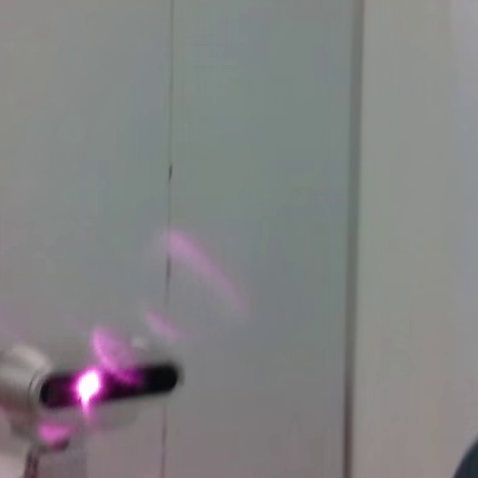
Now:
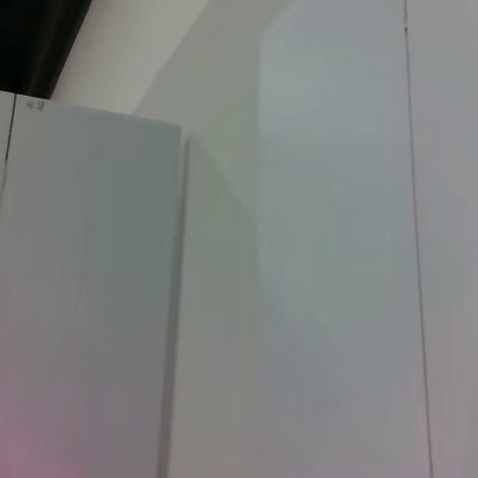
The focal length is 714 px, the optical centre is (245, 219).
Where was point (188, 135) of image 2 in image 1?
out of view
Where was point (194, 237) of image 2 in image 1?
out of view
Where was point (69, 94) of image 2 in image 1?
out of view
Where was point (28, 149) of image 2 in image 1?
out of view
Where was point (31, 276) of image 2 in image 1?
[208, 54]
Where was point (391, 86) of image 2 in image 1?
out of view
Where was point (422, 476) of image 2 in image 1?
out of view
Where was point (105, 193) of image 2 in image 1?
out of view
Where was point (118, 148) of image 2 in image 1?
out of view
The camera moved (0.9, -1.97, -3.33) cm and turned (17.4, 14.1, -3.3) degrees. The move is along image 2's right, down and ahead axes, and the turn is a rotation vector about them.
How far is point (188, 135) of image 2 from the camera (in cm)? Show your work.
Match in image 1: out of view, so can't triangulate
Estimated depth ≈ 147.9 cm
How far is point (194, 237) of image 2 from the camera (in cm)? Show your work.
Match in image 1: out of view, so can't triangulate
Estimated depth ≈ 135.9 cm
